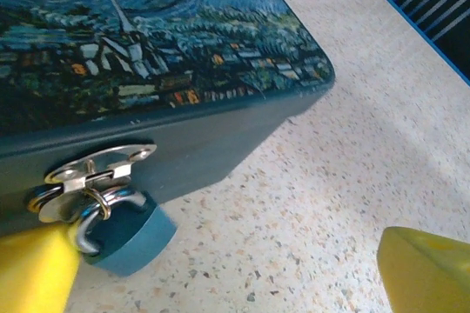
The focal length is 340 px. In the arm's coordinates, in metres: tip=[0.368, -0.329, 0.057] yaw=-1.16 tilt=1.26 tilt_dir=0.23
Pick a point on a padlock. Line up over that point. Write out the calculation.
Padlock: at (129, 236)
Going straight down, the gripper lands at: (166, 286)
Offset right in the picture ≈ -0.024 m
Offset up in the picture ≈ 0.001 m
Picture right, in the arm's axes = (cos(yaw), sin(yaw)) = (cos(-1.16), sin(-1.16)) = (0.399, -0.917)
Picture up, in the arm's axes = (-sin(yaw), cos(yaw)) = (0.917, 0.399)
Move = offset right × picture right + offset up × picture up = -0.024 × (0.399, -0.917) + 0.001 × (0.917, 0.399) = (-0.009, 0.022) m
Target = tip + move = (0.368, -0.329) + (-0.009, 0.022) = (0.359, -0.307) m
Length of the move = √((-0.009)² + 0.022²) = 0.024 m
Already lined up (within 0.02 m)? 0.024 ≥ 0.02, so no
